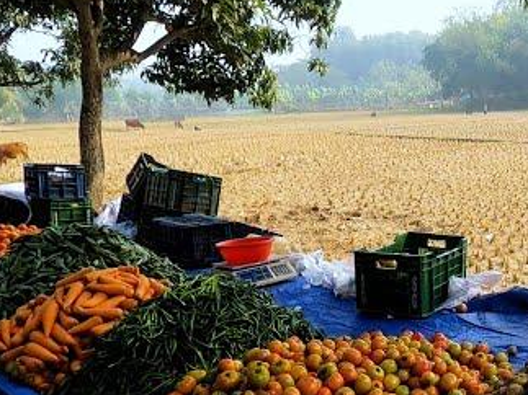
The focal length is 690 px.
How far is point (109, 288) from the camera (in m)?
4.629
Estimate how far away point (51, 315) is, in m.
4.377
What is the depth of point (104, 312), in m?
4.414
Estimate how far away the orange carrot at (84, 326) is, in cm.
432.0
